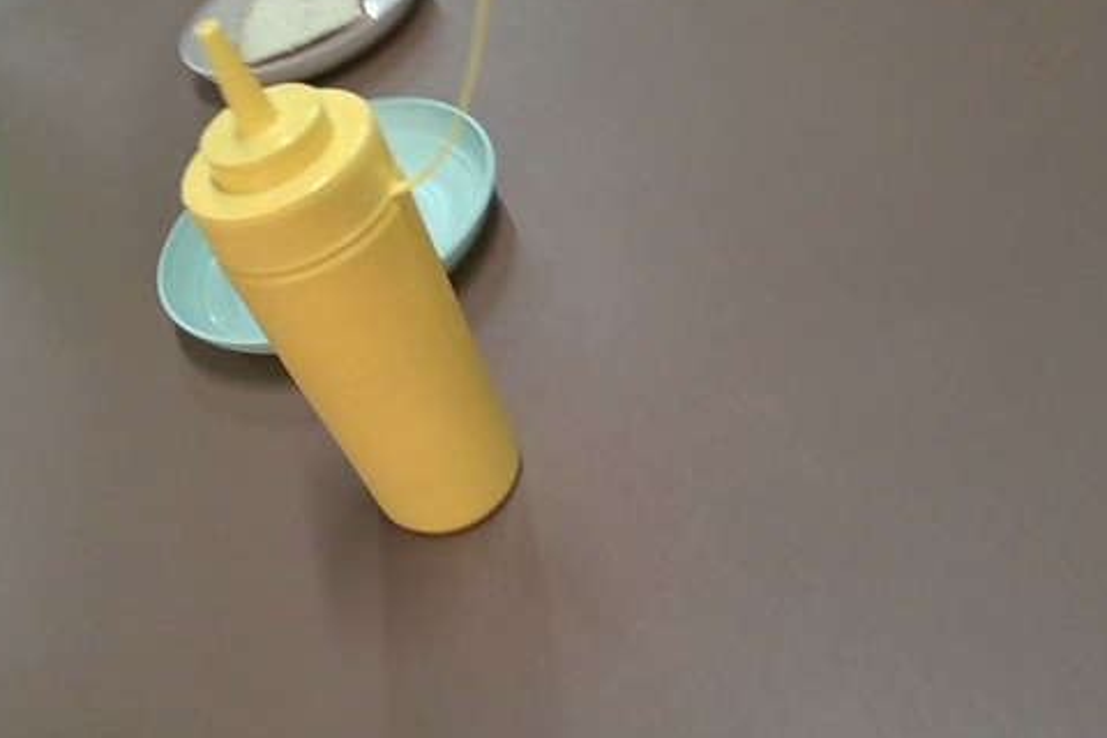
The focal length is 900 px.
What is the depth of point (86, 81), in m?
0.768
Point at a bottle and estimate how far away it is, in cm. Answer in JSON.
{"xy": [296, 190], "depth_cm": 23.9}
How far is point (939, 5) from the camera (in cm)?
47.2
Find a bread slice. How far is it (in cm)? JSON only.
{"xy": [317, 1], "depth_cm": 68.5}
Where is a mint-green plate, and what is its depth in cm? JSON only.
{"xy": [455, 197], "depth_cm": 47.8}
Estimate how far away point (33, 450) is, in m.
0.480
